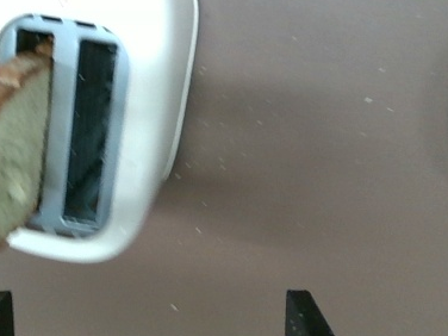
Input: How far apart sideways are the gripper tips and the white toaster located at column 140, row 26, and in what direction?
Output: left 0.013 metres
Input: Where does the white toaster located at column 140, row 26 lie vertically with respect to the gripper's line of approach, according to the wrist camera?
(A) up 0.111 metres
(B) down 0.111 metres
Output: (A)
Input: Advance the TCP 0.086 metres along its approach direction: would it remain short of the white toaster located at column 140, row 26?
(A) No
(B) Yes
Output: (B)
